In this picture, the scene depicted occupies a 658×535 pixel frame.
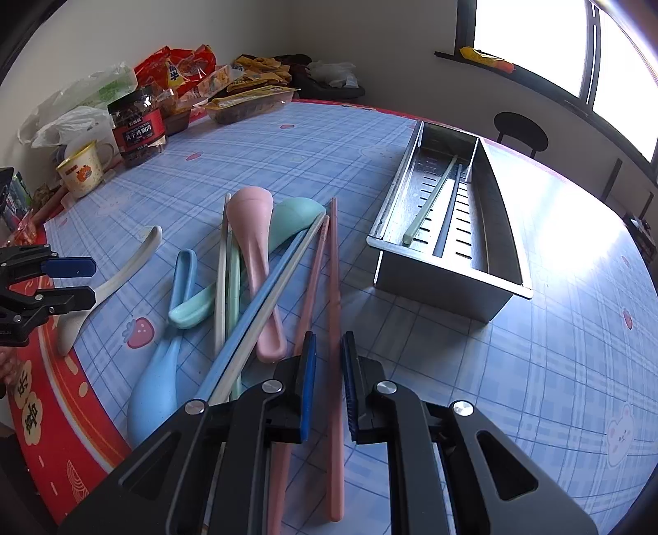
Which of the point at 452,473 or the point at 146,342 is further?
the point at 146,342

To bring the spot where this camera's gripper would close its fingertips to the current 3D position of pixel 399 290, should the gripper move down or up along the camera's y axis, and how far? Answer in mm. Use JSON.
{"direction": "up", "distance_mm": 26}

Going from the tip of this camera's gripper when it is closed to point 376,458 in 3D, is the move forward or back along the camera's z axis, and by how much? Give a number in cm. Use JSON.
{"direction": "back", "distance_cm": 3.6}

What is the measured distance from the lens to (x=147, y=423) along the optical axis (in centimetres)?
8.0

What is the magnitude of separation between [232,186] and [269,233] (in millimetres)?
114

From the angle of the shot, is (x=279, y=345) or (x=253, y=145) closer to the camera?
(x=279, y=345)

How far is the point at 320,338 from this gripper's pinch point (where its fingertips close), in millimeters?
8

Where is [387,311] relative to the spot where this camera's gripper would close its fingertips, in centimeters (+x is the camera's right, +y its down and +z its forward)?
(3.4, -1.4, 1.7)

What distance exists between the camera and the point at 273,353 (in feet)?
0.388

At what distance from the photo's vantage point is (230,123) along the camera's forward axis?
0.414 m

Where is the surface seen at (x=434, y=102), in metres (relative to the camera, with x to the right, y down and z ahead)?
(0.494, -0.791, 0.900)

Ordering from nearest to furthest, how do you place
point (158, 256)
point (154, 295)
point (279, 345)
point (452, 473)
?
point (452, 473), point (279, 345), point (154, 295), point (158, 256)

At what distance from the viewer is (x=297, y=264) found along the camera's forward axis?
16.0 centimetres

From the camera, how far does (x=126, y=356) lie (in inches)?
4.77

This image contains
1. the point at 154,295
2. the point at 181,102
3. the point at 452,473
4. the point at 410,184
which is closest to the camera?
the point at 452,473

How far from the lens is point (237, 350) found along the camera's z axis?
0.373 feet

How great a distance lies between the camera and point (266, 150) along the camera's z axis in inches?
11.86

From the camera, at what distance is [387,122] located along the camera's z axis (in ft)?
1.278

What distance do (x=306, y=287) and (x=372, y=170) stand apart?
16.9 cm

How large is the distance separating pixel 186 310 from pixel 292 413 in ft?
0.309

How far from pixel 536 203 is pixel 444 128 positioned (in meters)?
0.162

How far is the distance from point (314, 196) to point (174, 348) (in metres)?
0.170

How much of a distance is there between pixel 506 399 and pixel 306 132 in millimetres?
397

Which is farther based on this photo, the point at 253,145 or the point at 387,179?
the point at 253,145

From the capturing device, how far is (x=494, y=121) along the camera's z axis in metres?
0.717

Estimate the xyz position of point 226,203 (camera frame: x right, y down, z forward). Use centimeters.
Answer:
(-8.3, -5.8, 19.2)

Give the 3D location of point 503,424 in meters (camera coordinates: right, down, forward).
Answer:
(0.096, 0.082, 0.095)
